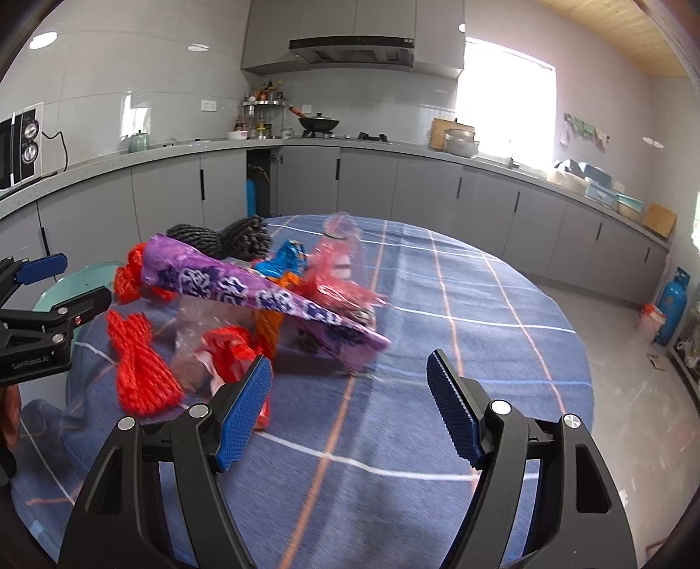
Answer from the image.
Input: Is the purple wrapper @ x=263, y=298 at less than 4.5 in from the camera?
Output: no
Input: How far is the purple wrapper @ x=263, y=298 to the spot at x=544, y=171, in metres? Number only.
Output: 2.565
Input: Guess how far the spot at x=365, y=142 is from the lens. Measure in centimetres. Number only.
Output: 154.6
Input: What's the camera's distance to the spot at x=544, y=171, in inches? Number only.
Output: 67.9
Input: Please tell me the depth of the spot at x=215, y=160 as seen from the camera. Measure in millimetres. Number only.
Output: 1097
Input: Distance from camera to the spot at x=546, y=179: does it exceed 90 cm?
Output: yes
